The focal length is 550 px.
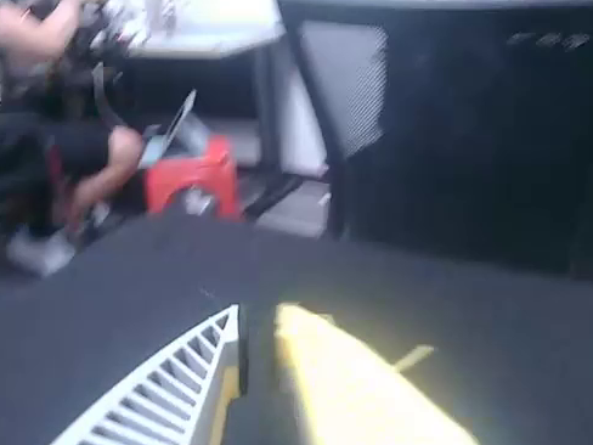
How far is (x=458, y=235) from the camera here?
74.3 centimetres

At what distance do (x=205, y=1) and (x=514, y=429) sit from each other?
2.421 metres

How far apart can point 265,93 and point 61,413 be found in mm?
2059

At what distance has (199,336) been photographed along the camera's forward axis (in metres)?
0.116

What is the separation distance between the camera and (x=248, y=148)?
96.79 inches

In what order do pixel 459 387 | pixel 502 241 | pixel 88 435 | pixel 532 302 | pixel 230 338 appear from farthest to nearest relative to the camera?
pixel 502 241 → pixel 532 302 → pixel 459 387 → pixel 230 338 → pixel 88 435

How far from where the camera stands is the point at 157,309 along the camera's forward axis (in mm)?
518

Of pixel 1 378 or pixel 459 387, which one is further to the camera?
pixel 1 378

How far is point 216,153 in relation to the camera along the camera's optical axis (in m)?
1.954

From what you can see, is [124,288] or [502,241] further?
[502,241]

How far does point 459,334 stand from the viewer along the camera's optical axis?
450mm

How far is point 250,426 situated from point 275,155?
2144 millimetres

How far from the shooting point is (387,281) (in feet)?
1.774

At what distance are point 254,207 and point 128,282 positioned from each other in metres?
1.581

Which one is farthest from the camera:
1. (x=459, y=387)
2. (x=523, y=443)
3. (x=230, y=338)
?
(x=459, y=387)

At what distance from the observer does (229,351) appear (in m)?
0.115

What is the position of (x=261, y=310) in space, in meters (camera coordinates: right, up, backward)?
(-0.032, -0.081, -0.504)

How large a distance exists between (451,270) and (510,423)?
21.3cm

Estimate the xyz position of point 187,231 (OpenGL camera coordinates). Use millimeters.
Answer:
(-136, -11, -691)

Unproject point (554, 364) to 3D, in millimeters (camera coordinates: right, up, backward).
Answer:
(191, -105, -406)

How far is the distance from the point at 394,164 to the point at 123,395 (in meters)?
0.696

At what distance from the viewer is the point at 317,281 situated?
0.550 meters

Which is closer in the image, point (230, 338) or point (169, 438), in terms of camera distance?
point (169, 438)
